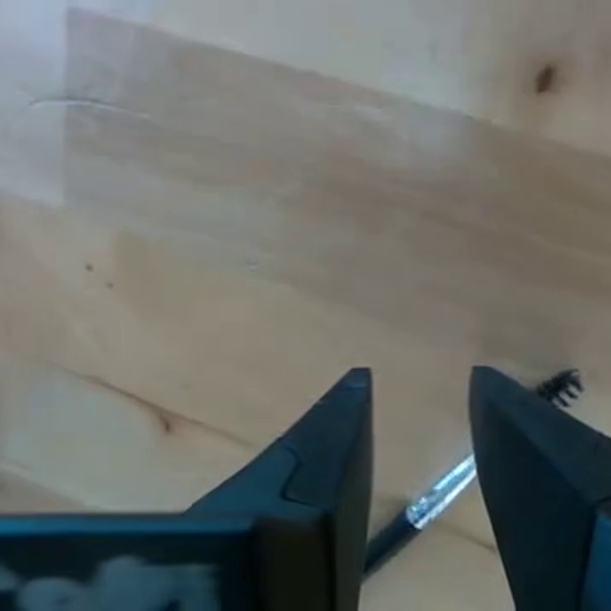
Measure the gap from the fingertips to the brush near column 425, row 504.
~1.4 in

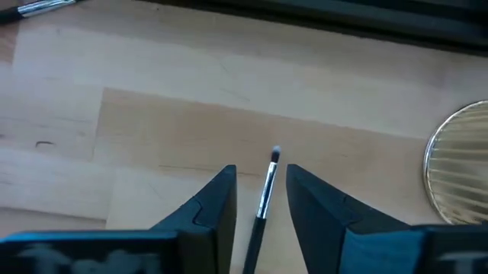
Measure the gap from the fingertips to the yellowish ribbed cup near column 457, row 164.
~3.9 in

